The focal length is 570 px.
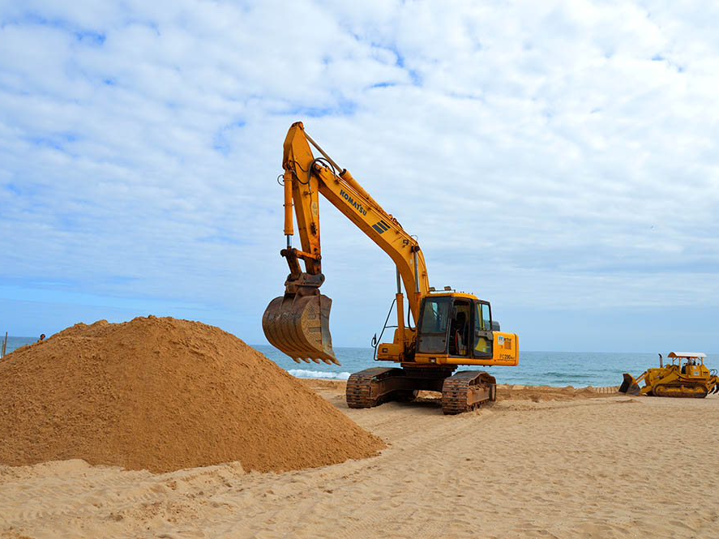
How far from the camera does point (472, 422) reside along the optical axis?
11.9 meters

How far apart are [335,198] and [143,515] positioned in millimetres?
8598

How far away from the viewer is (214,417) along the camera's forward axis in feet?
22.7

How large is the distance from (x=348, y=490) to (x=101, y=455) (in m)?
2.69

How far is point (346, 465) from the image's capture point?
7.11m

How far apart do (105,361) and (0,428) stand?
4.46 feet

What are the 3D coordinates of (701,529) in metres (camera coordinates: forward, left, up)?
(4.81, -2.89, -2.20)

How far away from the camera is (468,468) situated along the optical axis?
280 inches

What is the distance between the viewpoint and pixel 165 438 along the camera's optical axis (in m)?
6.44

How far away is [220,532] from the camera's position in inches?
175

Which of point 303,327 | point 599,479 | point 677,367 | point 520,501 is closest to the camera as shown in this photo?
point 520,501

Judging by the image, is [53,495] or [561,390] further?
[561,390]

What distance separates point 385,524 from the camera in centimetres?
479

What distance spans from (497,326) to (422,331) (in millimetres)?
2444

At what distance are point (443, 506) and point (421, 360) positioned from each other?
8735mm

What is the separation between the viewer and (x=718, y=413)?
1399cm

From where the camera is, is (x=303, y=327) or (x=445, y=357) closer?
(x=303, y=327)

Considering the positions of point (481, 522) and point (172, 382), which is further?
point (172, 382)

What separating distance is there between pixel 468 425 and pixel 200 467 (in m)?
6.57

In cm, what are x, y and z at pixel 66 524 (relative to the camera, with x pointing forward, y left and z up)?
(437, 226, -196)

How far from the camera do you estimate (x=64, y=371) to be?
732 centimetres

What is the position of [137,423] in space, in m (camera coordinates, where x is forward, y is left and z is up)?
(6.53, 2.56, -1.78)

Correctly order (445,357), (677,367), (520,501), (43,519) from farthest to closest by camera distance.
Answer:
(677,367) > (445,357) > (520,501) > (43,519)
